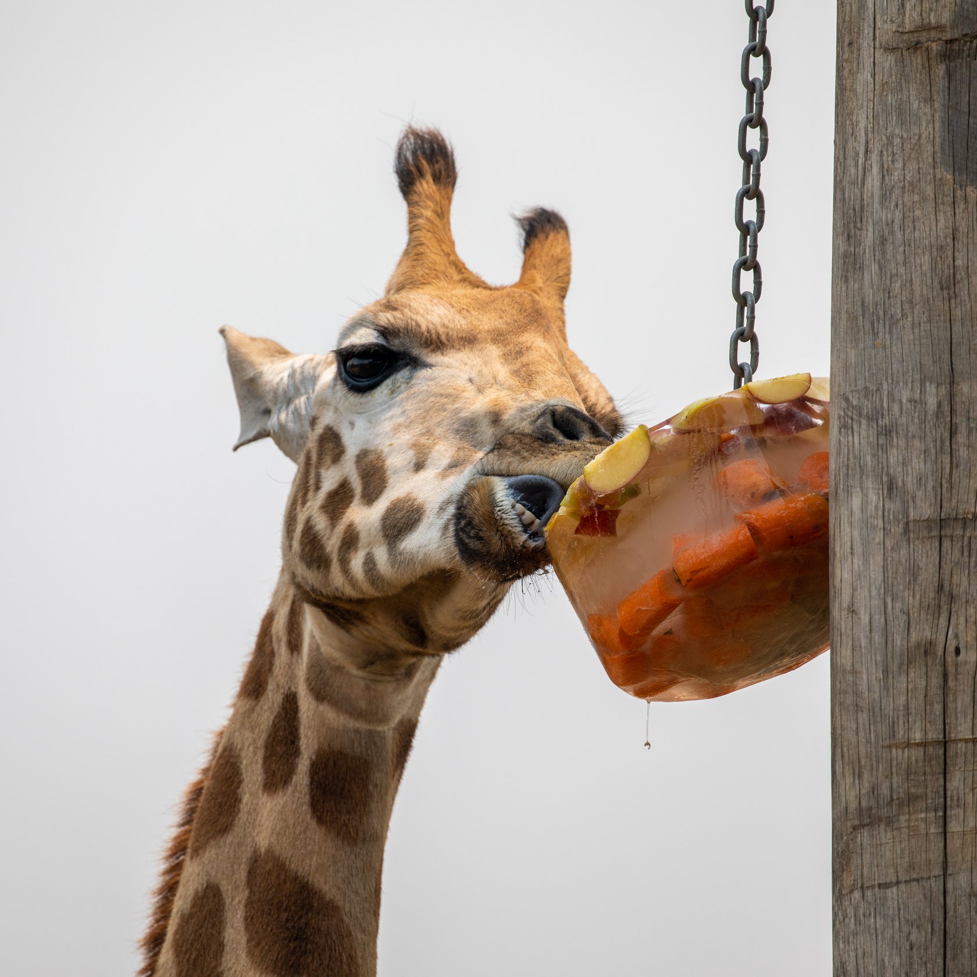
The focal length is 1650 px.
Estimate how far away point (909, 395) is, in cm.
111.1
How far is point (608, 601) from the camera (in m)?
1.244
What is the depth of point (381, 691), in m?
1.734
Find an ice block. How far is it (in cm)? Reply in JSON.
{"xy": [703, 543], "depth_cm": 120.0}
